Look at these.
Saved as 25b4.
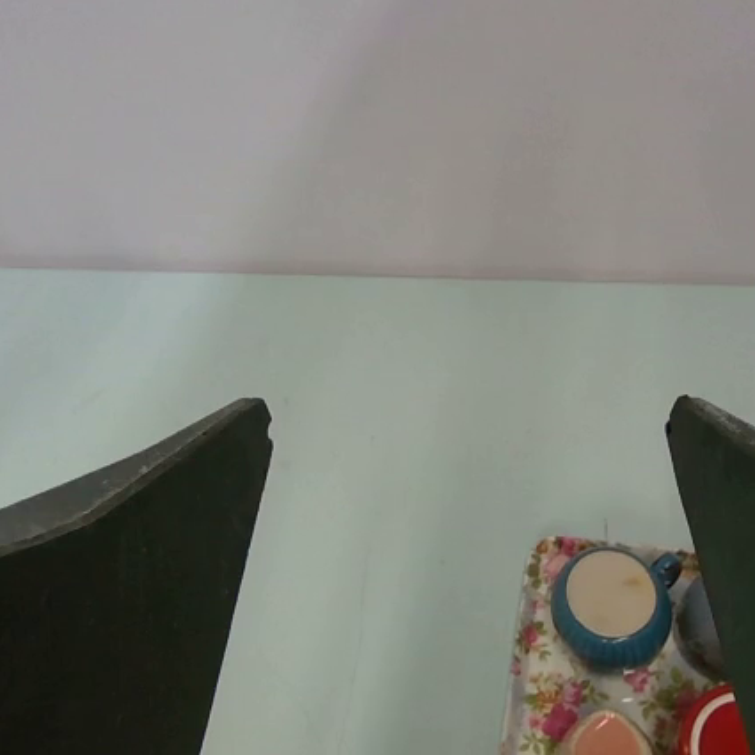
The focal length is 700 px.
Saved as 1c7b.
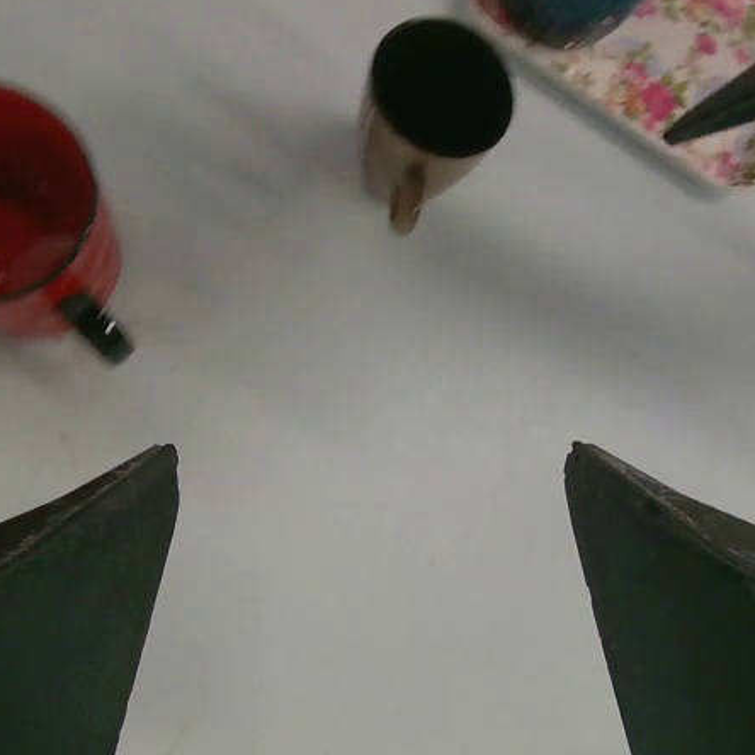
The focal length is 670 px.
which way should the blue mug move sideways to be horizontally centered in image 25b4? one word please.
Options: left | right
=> left
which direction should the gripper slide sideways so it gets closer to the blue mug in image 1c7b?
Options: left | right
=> right
